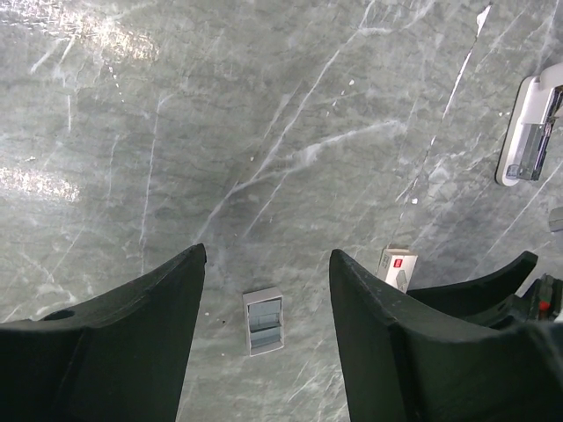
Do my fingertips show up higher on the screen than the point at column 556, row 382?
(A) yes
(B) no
A
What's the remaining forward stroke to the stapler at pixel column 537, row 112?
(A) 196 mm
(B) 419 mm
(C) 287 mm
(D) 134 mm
A
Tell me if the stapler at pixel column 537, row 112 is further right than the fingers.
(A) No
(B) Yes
B
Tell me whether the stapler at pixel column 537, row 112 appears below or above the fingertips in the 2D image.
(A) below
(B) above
B
